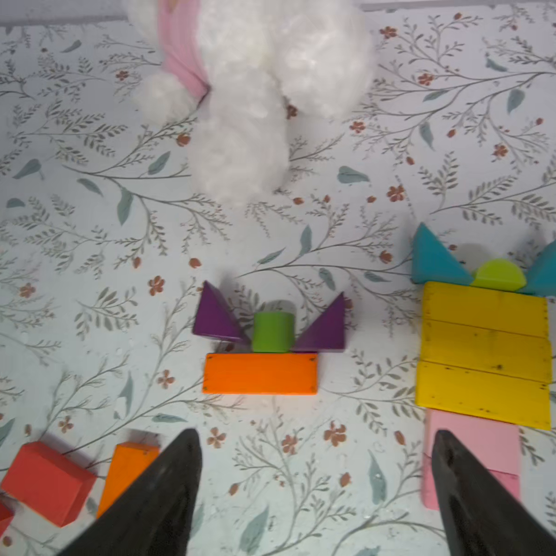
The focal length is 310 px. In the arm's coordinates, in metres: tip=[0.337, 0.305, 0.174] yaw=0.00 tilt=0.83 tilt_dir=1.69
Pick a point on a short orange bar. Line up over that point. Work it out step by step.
Short orange bar: at (261, 373)
Going straight down, the gripper lands at: (343, 418)
Offset right in the image ≈ -0.063 m
Offset up in the image ≈ 0.030 m
Image right, in the arm's axes = (cos(yaw), sin(yaw)) = (cos(0.00), sin(0.00)) = (1.000, 0.000)
Image up, in the arm's axes = (-sin(yaw), cos(yaw)) = (0.000, 1.000)
Move = offset right × image right + offset up × image up = -0.063 × (1.000, 0.000) + 0.030 × (0.000, 1.000) = (-0.063, 0.030) m
Target = tip + move = (0.337, 0.305) + (-0.063, 0.030) = (0.274, 0.335) m
Distance to move = √((-0.063)² + 0.030²) = 0.070 m
Lined up before moving (within 0.02 m)? 0.070 ≥ 0.02, so no
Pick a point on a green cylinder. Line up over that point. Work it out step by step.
Green cylinder: at (272, 331)
Going straight down, the gripper lands at: (343, 418)
Offset right in the image ≈ -0.055 m
Offset up in the image ≈ 0.059 m
Image right, in the arm's axes = (cos(yaw), sin(yaw)) = (cos(0.00), sin(0.00)) = (1.000, 0.000)
Image up, in the arm's axes = (-sin(yaw), cos(yaw)) = (0.000, 1.000)
Move = offset right × image right + offset up × image up = -0.055 × (1.000, 0.000) + 0.059 × (0.000, 1.000) = (-0.055, 0.059) m
Target = tip + move = (0.337, 0.305) + (-0.055, 0.059) = (0.282, 0.364) m
Distance to move = √((-0.055)² + 0.059²) = 0.081 m
Lined up before moving (within 0.02 m)? 0.081 ≥ 0.02, so no
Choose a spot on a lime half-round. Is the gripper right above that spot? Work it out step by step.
Lime half-round: at (499, 274)
Going straight down, the gripper lands at: (343, 418)
Offset right in the image ≈ 0.120 m
Offset up in the image ≈ 0.096 m
Image right, in the arm's axes = (cos(yaw), sin(yaw)) = (cos(0.00), sin(0.00)) = (1.000, 0.000)
Image up, in the arm's axes = (-sin(yaw), cos(yaw)) = (0.000, 1.000)
Move = offset right × image right + offset up × image up = 0.120 × (1.000, 0.000) + 0.096 × (0.000, 1.000) = (0.120, 0.096) m
Target = tip + move = (0.337, 0.305) + (0.120, 0.096) = (0.457, 0.401) m
Distance to move = √(0.120² + 0.096²) = 0.154 m
Lined up (within 0.02 m)? 0.154 ≥ 0.02, so no
